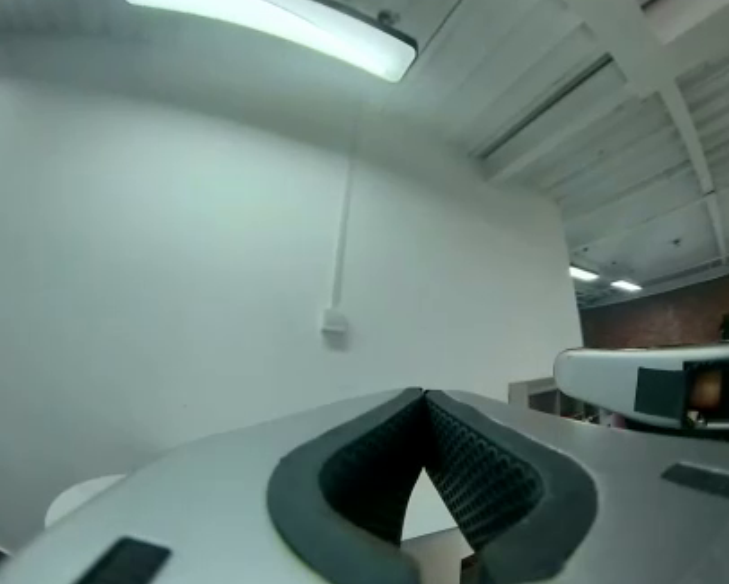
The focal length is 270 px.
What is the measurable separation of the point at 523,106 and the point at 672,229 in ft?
10.535

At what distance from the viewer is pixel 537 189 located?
187.6 cm

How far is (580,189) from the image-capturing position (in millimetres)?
1773

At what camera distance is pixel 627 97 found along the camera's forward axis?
28.26 inches

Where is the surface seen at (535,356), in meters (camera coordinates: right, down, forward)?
(1.048, 0.434, 1.471)

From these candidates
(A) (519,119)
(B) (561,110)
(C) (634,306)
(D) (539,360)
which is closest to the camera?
(B) (561,110)

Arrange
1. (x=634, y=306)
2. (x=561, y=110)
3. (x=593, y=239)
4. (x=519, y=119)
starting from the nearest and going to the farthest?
(x=561, y=110)
(x=519, y=119)
(x=593, y=239)
(x=634, y=306)

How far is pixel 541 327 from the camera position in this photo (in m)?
1.542

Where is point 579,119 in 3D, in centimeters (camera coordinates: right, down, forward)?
(109.1, -89.5, 95.6)

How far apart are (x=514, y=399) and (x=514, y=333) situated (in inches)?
15.12

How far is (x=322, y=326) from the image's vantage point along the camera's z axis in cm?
105.2

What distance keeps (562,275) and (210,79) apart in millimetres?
2608

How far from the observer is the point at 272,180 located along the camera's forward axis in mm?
1098

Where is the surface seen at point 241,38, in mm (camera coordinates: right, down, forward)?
(-664, -1184, 969)

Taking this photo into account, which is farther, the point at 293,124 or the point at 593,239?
the point at 593,239

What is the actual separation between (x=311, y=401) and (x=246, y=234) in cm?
67.5

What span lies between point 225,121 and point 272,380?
1109 mm

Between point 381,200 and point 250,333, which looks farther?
point 381,200

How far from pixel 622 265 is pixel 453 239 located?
4267mm

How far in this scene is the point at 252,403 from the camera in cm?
94.1

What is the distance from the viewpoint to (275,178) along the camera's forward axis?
1.104 m

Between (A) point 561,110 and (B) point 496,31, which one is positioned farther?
(A) point 561,110

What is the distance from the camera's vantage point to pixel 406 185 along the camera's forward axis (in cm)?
134.1
